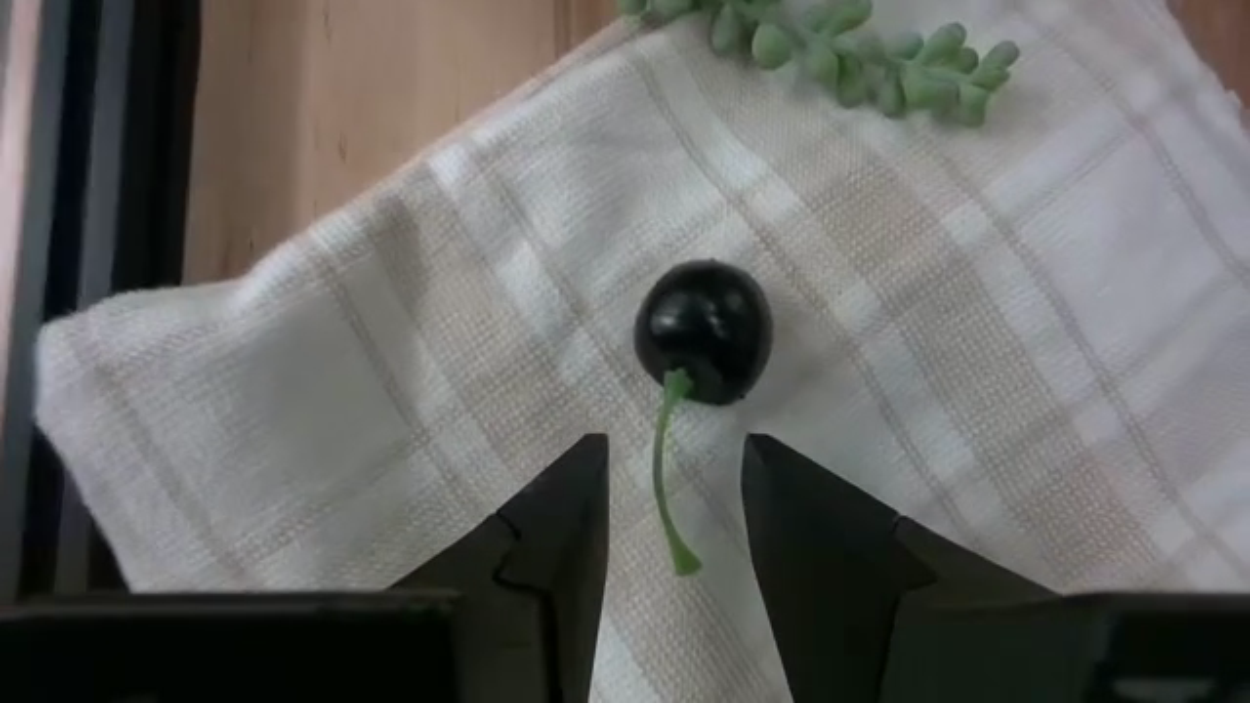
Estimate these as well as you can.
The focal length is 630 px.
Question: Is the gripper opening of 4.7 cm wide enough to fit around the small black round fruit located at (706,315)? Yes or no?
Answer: Yes.

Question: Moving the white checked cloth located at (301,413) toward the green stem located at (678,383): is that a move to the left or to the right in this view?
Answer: right

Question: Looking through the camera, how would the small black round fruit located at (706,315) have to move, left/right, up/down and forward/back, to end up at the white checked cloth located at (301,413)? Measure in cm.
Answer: left: 7.1, down: 1.7 and forward: 0.6

